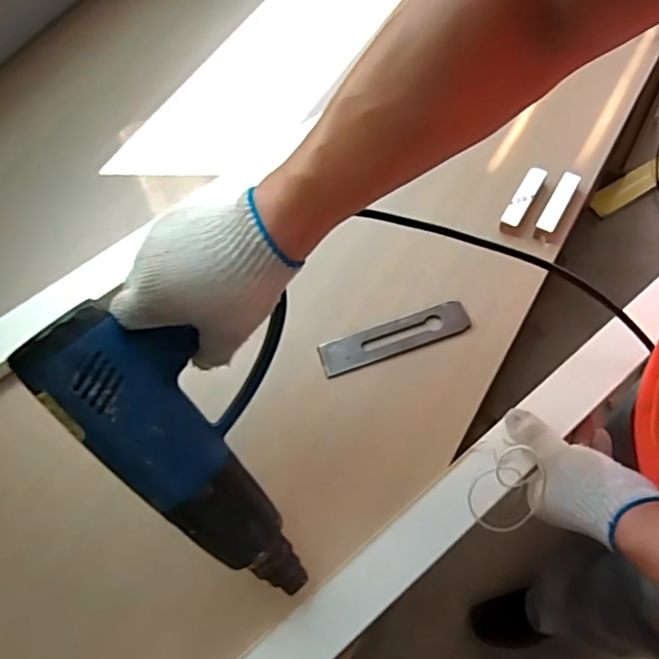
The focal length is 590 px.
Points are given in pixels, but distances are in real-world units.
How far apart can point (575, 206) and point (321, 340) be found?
1.091 ft

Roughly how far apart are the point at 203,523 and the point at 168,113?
58.5 cm

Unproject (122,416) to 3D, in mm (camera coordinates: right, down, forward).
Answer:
(-134, 59, 408)

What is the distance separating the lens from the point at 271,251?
0.396 metres

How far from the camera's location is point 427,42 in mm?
344

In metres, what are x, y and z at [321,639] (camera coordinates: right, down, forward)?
(-0.004, 0.249, 0.472)

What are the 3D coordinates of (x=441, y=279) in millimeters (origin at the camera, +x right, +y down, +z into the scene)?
(123, -53, 623)

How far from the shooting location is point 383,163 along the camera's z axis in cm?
38.5

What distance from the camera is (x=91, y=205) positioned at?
0.774m

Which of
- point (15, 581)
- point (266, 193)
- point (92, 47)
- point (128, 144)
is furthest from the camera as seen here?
point (92, 47)

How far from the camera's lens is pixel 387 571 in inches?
19.45

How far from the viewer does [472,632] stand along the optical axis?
113.5 cm

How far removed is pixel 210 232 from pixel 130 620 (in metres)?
0.335

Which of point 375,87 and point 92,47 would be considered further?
point 92,47

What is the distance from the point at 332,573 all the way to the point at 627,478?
25.4 cm

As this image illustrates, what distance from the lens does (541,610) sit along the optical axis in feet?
3.568

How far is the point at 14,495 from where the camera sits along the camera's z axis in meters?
0.553

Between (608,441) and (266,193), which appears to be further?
(608,441)

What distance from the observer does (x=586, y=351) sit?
0.552 m

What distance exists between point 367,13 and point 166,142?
13.97 inches

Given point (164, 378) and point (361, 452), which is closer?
point (164, 378)

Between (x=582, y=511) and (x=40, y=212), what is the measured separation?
0.707 meters

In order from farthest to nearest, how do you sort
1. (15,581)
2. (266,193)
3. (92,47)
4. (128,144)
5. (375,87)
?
(92,47) → (128,144) → (15,581) → (266,193) → (375,87)
